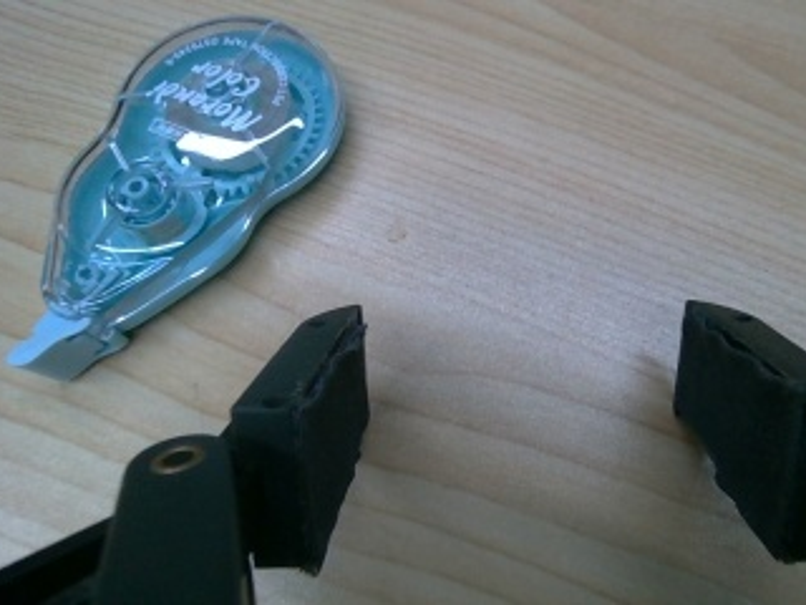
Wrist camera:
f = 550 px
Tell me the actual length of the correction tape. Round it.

Approximately 8 centimeters

